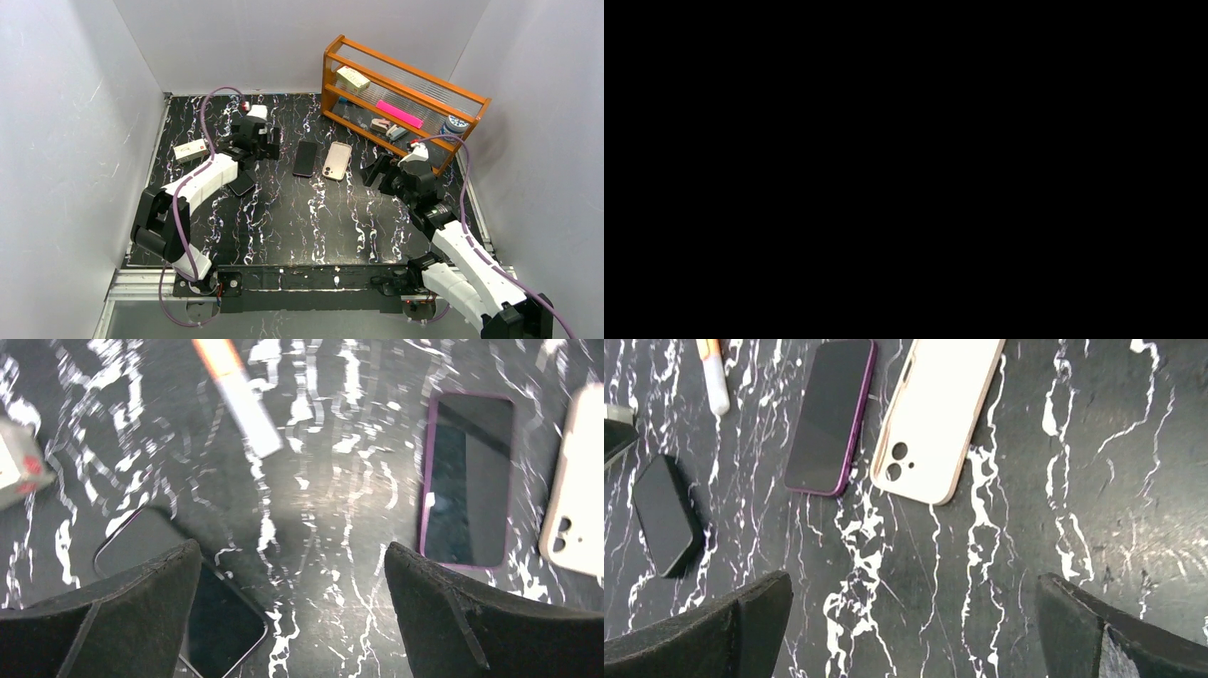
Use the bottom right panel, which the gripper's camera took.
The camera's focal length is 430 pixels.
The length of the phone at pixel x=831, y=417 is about fifteen centimetres.
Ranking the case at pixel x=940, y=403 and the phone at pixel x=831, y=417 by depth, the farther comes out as the phone.
